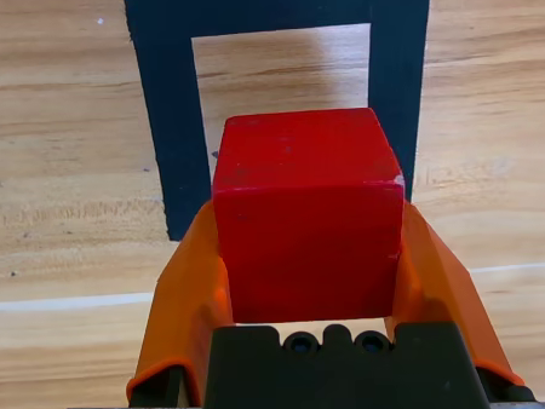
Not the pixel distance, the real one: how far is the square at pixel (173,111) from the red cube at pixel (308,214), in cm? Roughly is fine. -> approx. 9 centimeters
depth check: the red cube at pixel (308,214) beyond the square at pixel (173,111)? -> nope
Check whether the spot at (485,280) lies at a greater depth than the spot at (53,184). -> yep
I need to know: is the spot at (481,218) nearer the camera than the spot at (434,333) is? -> nope
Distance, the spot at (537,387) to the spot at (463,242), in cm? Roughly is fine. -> approx. 11 centimeters
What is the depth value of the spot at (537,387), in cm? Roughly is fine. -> approx. 26 centimeters
